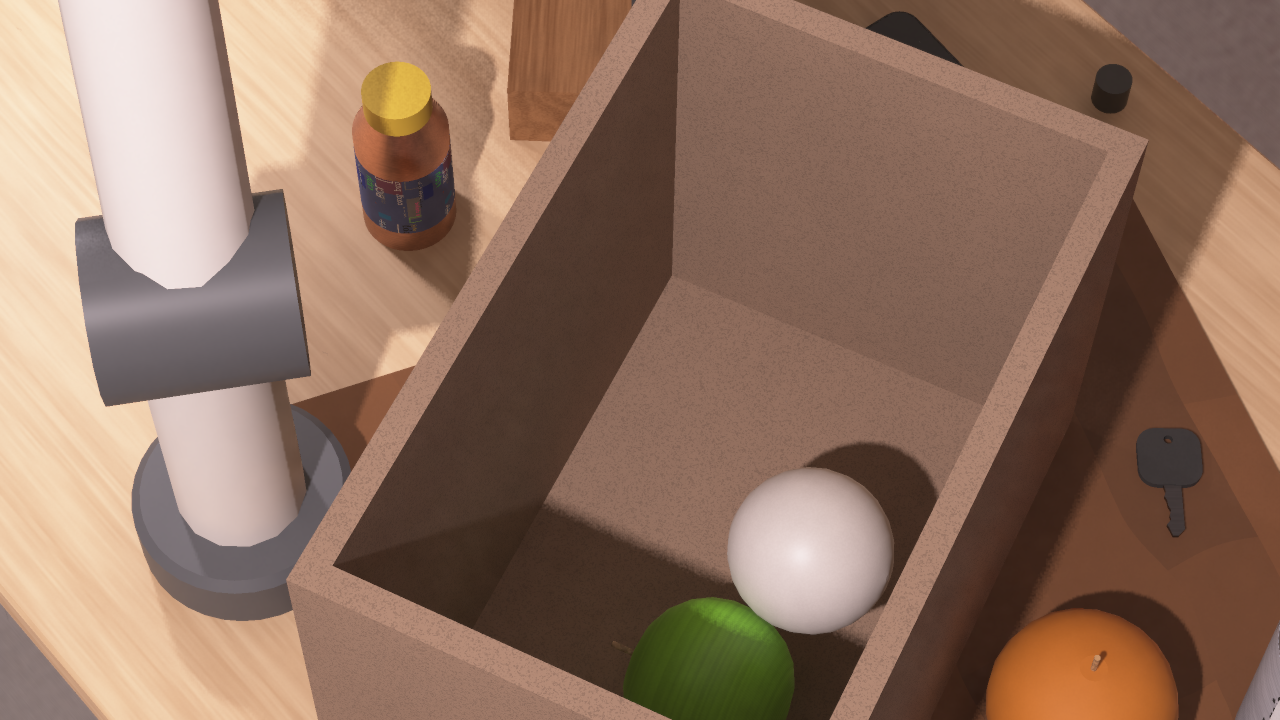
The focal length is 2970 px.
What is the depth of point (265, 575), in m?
1.22
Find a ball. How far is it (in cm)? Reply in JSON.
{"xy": [810, 550], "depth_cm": 115.6}
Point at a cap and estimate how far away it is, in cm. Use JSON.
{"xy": [1111, 88], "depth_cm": 137.1}
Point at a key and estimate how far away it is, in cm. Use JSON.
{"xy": [1170, 467], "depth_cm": 128.6}
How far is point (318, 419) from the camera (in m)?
1.26
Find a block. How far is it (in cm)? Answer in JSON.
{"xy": [555, 59], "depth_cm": 134.9}
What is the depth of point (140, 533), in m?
1.24
